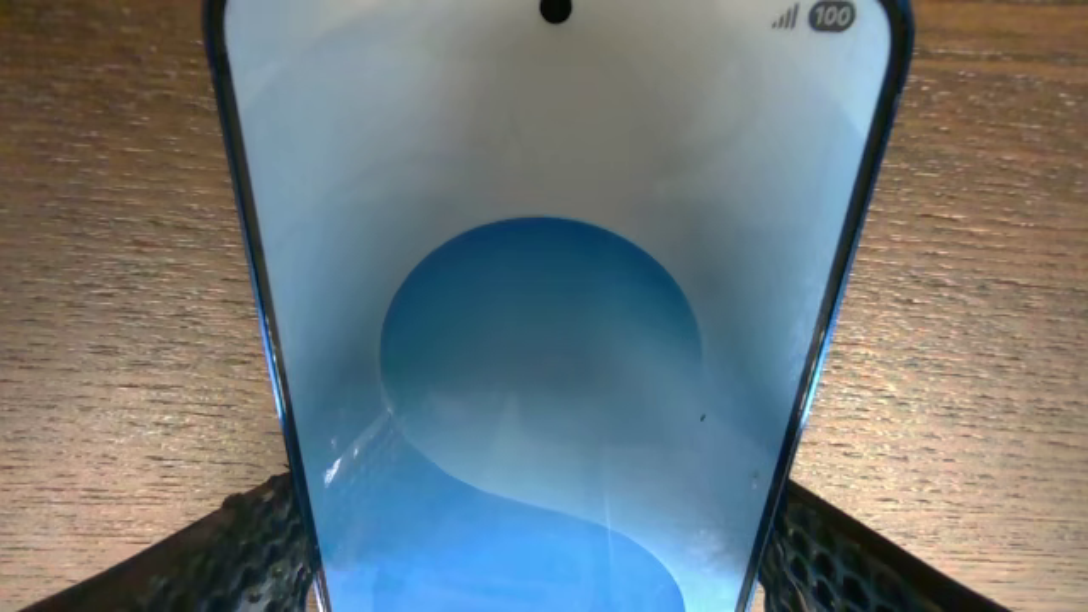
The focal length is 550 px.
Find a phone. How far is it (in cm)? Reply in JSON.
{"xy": [553, 179], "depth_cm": 6.7}
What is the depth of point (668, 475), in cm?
8.4
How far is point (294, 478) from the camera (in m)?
0.085
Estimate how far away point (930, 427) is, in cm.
9.1
